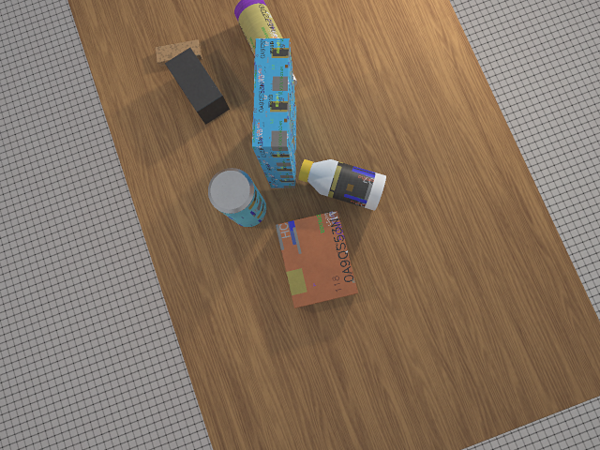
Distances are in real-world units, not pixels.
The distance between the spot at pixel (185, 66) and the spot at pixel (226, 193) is 23.5 centimetres.
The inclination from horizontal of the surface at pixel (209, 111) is 90°.
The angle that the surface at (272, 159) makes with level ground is 90°.
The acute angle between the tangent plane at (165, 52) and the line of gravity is 90°.
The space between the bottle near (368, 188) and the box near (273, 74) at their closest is 0.5 centimetres.
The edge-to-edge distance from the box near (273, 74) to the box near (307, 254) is 5.0 centimetres.
